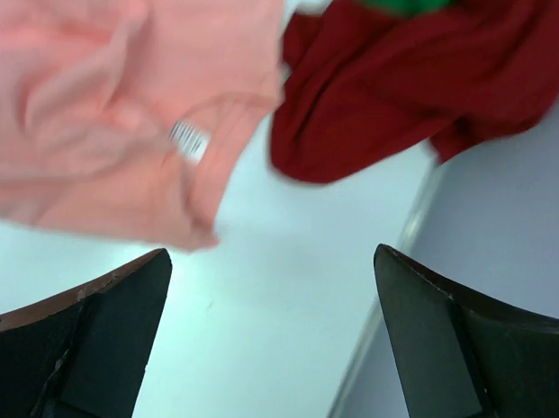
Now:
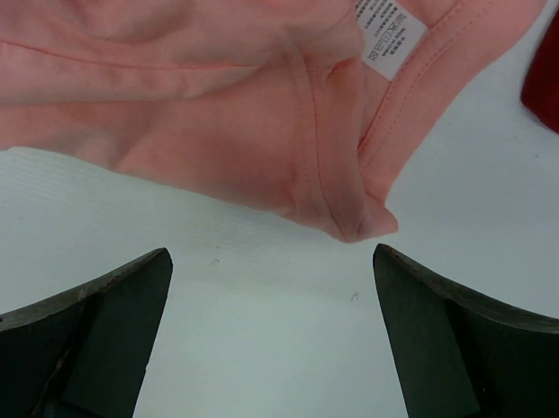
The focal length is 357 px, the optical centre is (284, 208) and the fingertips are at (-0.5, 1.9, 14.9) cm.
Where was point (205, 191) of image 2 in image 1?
[96, 233]
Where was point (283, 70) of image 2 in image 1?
[137, 162]
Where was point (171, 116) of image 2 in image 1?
[74, 189]
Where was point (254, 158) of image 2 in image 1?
[126, 210]
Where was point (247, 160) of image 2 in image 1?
[122, 212]
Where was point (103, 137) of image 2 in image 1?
[29, 205]
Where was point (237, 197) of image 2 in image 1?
[117, 235]
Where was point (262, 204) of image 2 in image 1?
[134, 238]
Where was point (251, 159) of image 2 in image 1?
[124, 211]
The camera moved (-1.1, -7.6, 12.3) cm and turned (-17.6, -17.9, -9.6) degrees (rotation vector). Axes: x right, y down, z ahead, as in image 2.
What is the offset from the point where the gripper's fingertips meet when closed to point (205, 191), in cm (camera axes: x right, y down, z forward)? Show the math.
In image 1: (96, 233)
Lens distortion: small
Corrected for the turn = (96, 233) rotated by (17.6, 17.9, 9.6) degrees = (226, 103)
Disparity in y = 103 − 191 = -88 px
Pixels from centre = 103 − 208 = -105 px
Depth = (focal length × move down − pixels from centre × move ahead) / disparity = (357 × (-7.6) − (-105) × 12.3) / (-88) = (-2713.2 − (-1291.5)) / (-88) = -1421.7 / (-88) = 16.2 cm
Right of the camera = (x − centre x) × depth / focal length = (205 − 284) × 16.2 / 357 = -3.6 cm
Down from the camera = (y − centre y) × depth / focal length = (191 − 208) × 16.2 / 357 = -0.8 cm
From the fingertips = (right, down, depth) − fingertips = (-3.6, -0.8, 16.2) − (-0.5, 1.9, 14.9) = (-3.1, -2.7, 1.3) cm
Would the fingertips close on that exact spot? no
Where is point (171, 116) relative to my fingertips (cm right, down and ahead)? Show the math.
In image 1: (74, 189)
Lens distortion: small
Corrected for the turn = (74, 189) rotated by (17.6, 17.9, 9.6) degrees = (209, 57)
Disparity in y = 57 − 116 = -59 px
Pixels from centre = 57 − 208 = -151 px
Depth = (focal length × move down − pixels from centre × move ahead) / disparity = (357 × (-7.6) − (-151) × 12.3) / (-59) = (-2713.2 − (-1857.3)) / (-59) = -855.9 / (-59) = 14.5 cm
Right of the camera = (x − centre x) × depth / focal length = (171 − 284) × 14.5 / 357 = -4.6 cm
Down from the camera = (y − centre y) × depth / focal length = (116 − 208) × 14.5 / 357 = -3.7 cm
From the fingertips = (right, down, depth) − fingertips = (-4.6, -3.7, 14.5) − (-0.5, 1.9, 14.9) = (-4.1, -5.6, -0.4) cm
Would the fingertips close on that exact spot? no
